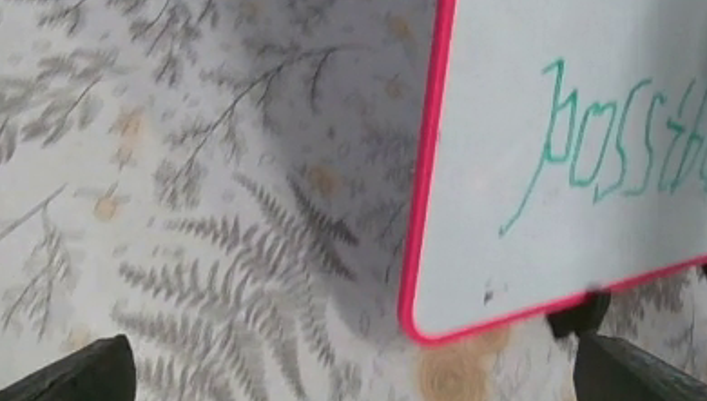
Input: Pixel x=203, y=98 or pixel x=548, y=332, which one's closer?
Output: Of pixel x=548, y=332 and pixel x=203, y=98, the lower depth value goes to pixel x=203, y=98.
Input: Which is nearer to us in this shot, pixel x=506, y=71 or pixel x=406, y=158?
Output: In the depth comparison of pixel x=506, y=71 and pixel x=406, y=158, the closer one is pixel x=506, y=71.
Input: how far away is pixel x=506, y=71 from pixel x=232, y=265
Round it.
Output: The direct distance between pixel x=232, y=265 and pixel x=506, y=71 works out to 6in.
Input: What's the range from the camera to pixel x=321, y=191? Round it.
Output: The depth of pixel x=321, y=191 is 15in.
Input: For this photo, is pixel x=312, y=2 or pixel x=232, y=265 closer to the camera?
Output: Of pixel x=232, y=265 and pixel x=312, y=2, the one nearer the lens is pixel x=232, y=265.
Input: Judging from the image, how far is pixel x=321, y=191 from pixel x=203, y=98? Round it.
Output: Between pixel x=321, y=191 and pixel x=203, y=98, the distance is 3in.
